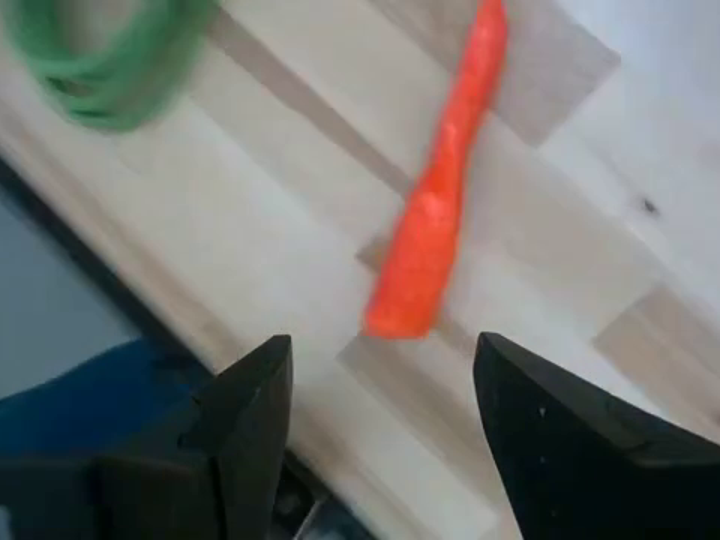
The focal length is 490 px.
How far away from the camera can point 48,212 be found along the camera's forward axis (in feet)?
0.893

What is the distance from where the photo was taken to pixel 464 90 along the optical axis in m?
0.196

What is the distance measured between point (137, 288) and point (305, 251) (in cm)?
10.3

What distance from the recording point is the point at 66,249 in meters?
0.274

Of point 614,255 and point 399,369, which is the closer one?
point 614,255

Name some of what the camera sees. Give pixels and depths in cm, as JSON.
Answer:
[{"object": "red pepper", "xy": [435, 210], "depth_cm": 20.1}]

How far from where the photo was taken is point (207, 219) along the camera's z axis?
249 mm

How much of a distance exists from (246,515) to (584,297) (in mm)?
181

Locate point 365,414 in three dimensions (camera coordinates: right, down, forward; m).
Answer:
(0.002, 0.073, 0.243)

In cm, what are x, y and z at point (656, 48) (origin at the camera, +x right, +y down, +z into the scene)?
(11.5, -8.6, 19.3)

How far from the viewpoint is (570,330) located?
0.707 feet

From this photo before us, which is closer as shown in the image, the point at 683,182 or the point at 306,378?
the point at 683,182

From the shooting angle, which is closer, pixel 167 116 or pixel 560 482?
pixel 560 482

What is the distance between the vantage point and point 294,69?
0.745 ft

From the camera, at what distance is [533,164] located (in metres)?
0.209

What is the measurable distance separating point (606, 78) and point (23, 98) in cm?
29.9

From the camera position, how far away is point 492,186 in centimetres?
21.4

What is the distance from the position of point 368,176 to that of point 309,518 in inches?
6.39
